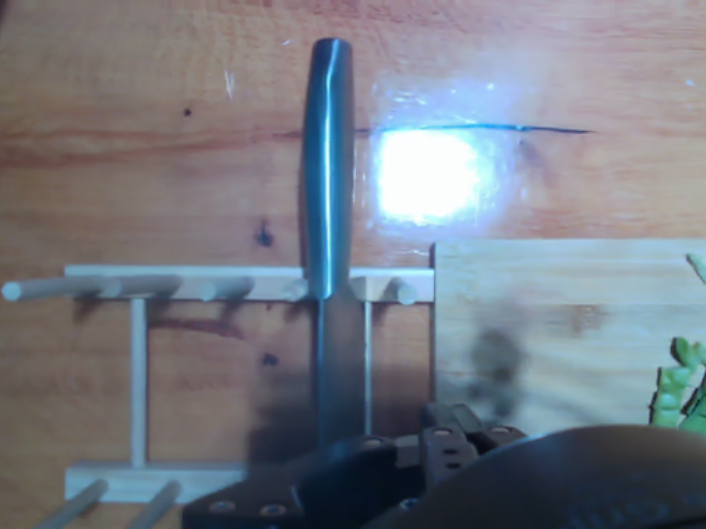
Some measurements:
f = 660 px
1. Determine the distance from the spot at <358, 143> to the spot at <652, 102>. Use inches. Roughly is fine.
7
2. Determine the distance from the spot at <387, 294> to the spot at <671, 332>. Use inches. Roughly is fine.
6
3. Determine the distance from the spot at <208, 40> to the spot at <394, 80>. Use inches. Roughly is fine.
4
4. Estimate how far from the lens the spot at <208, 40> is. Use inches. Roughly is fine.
16
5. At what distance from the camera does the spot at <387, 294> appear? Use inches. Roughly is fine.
15
